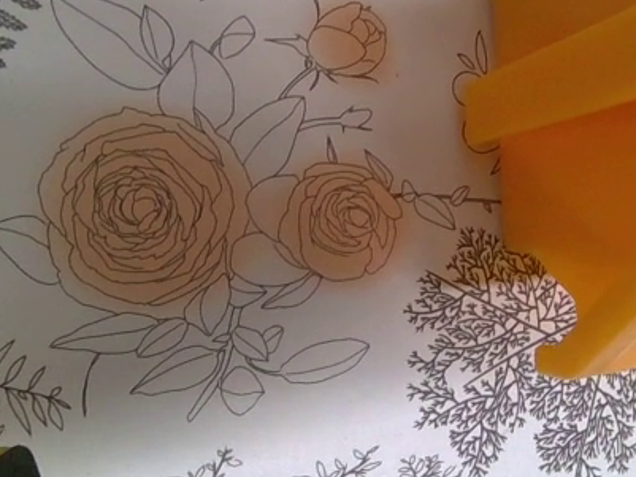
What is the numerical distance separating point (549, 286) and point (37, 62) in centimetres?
12.5

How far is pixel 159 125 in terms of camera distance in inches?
4.90

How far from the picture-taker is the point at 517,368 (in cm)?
14.9

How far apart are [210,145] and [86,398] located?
5.6 cm

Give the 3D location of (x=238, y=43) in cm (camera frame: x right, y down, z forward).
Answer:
(-1.7, -4.1, 13.0)

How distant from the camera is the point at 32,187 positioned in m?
0.117

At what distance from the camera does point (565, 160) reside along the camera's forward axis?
4.61 inches

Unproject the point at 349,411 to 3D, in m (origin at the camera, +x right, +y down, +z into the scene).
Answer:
(0.007, 0.038, 0.135)

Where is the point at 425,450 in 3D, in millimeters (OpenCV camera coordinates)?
(25, 49, 141)

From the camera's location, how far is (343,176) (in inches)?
5.37

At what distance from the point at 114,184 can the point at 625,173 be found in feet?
0.304

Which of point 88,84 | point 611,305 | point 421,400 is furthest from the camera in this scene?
point 421,400

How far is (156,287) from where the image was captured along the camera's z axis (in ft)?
0.405

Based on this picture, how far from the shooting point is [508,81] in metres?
0.123

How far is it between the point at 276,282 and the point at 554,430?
81 millimetres

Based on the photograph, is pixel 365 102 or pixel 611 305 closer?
pixel 611 305

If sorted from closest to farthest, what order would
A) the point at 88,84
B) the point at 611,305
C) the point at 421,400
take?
the point at 611,305 < the point at 88,84 < the point at 421,400

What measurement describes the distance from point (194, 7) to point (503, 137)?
0.228ft

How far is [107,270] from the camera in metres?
0.120

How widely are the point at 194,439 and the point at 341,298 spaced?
0.042 metres

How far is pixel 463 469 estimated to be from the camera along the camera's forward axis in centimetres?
14.4

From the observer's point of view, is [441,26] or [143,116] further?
[441,26]
